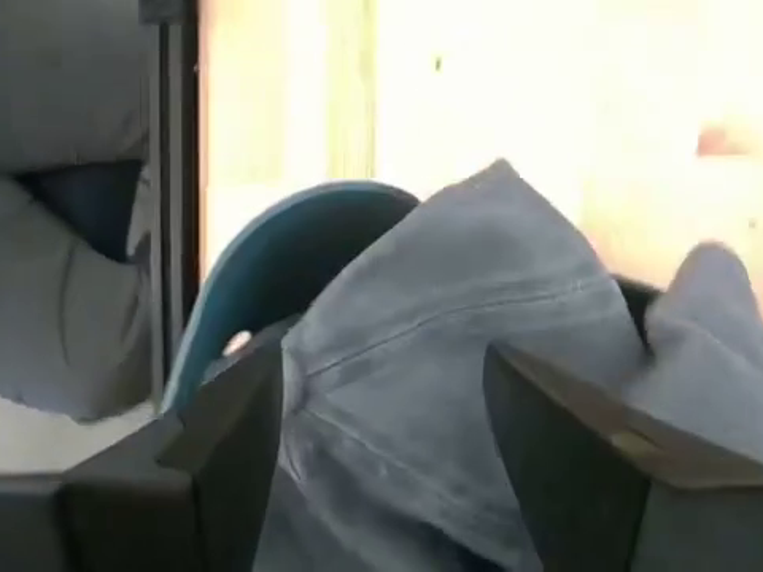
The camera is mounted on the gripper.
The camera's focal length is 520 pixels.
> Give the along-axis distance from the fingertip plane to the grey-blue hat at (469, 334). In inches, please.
Roughly 0.4 inches.
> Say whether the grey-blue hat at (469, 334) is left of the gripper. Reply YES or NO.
NO.
